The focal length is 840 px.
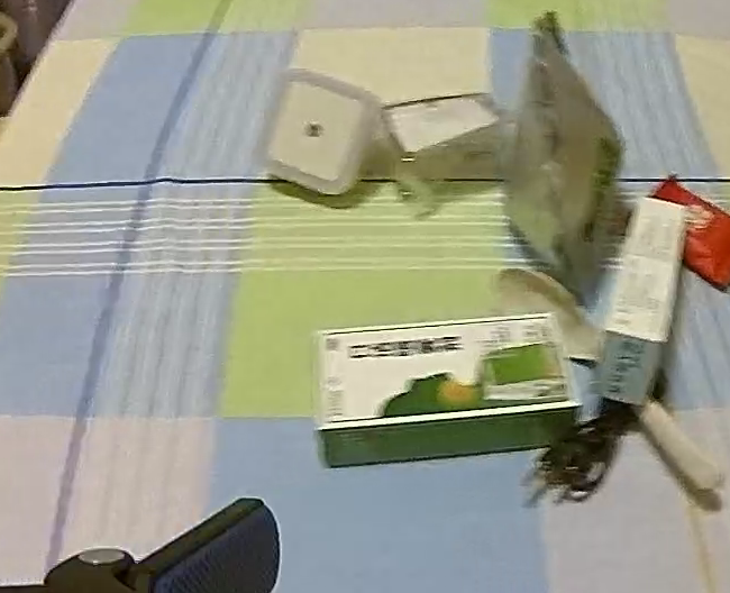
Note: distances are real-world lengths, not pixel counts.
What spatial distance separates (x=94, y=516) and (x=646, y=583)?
0.249 metres

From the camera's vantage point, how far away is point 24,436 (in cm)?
39.8

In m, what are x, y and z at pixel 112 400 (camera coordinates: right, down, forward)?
(-0.129, 0.051, 0.410)

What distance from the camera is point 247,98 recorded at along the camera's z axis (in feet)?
1.873

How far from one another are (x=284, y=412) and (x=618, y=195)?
24.2 cm

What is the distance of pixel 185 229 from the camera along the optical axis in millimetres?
490

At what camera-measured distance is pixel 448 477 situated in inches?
14.65

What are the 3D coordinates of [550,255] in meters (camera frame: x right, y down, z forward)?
(0.088, -0.020, 0.393)

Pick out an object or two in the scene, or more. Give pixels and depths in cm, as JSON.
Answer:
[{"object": "table", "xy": [211, 331], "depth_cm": 43.7}, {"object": "green-and-white box", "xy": [447, 390], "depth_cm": 36.6}, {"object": "slim carton", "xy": [640, 300], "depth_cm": 36.0}]

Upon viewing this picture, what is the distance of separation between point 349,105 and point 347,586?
10.61 inches

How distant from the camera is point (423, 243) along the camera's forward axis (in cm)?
47.2

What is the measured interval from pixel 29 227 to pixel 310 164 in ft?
0.601

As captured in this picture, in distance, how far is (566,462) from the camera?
36.2 centimetres

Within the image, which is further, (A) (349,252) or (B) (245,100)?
(B) (245,100)

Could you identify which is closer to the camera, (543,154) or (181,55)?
(543,154)

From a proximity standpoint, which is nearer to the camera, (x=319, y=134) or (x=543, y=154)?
(x=543, y=154)

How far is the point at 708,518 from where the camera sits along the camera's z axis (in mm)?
346

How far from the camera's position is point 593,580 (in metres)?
0.332
